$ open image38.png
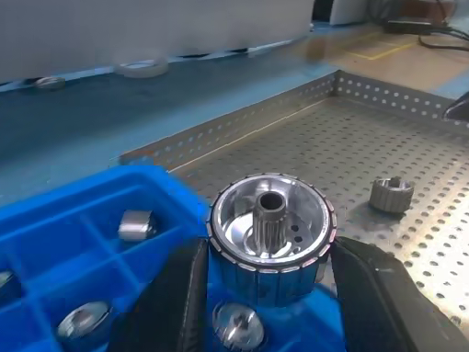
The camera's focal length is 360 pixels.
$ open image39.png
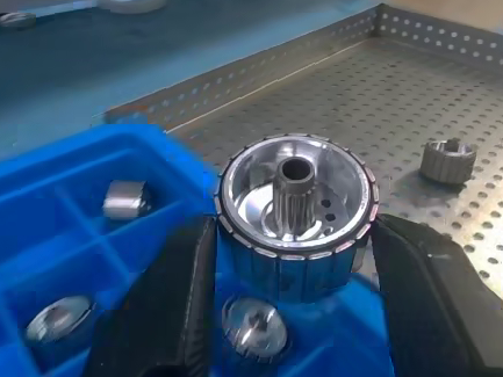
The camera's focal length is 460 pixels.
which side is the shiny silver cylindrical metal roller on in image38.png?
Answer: right
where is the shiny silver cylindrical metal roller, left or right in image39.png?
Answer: right
